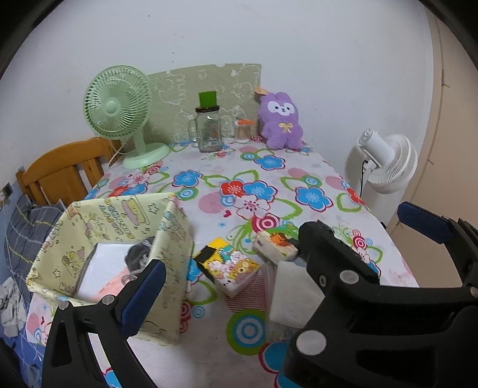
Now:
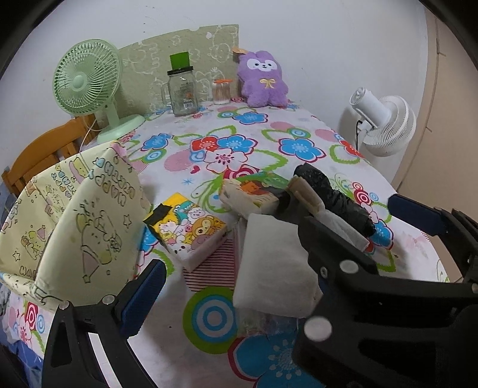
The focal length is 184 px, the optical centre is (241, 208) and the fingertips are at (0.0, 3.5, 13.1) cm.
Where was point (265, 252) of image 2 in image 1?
[290, 286]
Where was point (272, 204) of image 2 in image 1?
[293, 253]
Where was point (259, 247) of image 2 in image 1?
[286, 283]
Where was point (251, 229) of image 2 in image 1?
[280, 272]
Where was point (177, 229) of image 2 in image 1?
[222, 267]
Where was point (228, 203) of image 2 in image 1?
[260, 249]
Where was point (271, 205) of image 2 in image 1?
[293, 254]
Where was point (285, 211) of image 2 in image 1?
[299, 255]
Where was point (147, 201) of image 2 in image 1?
[191, 240]
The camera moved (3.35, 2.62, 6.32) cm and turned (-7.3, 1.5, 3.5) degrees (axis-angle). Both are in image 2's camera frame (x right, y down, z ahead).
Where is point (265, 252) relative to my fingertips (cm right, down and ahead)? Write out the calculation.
Same point in image 1: (290, 286)
Lens distortion: too large to triangulate
Depth by eye ≈ 11.9 cm
Right of the camera = (x - centre x) * depth / focal length = (265 - 241) * 11.9 / 184 = 1.6 cm
Down from the camera = (y - centre y) * depth / focal length = (252 - 208) * 11.9 / 184 = 2.8 cm
From the fingertips = (right, down, depth) - fingertips = (1.6, 2.8, 11.9) - (0.0, 3.5, 13.1) = (1.6, -0.7, -1.2) cm
Would closing now pinch that exact spot? yes
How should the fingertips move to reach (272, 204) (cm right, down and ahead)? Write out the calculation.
Same point in image 1: (293, 253)
Lens distortion: too large to triangulate
Depth by eye ≈ 15.1 cm
Right of the camera = (x - centre x) * depth / focal length = (272 - 241) * 15.1 / 184 = 2.5 cm
Down from the camera = (y - centre y) * depth / focal length = (204 - 208) * 15.1 / 184 = -0.3 cm
From the fingertips = (right, down, depth) - fingertips = (2.5, -0.3, 15.1) - (0.0, 3.5, 13.1) = (2.5, -3.8, 2.0) cm
Would closing now pinch that exact spot? no
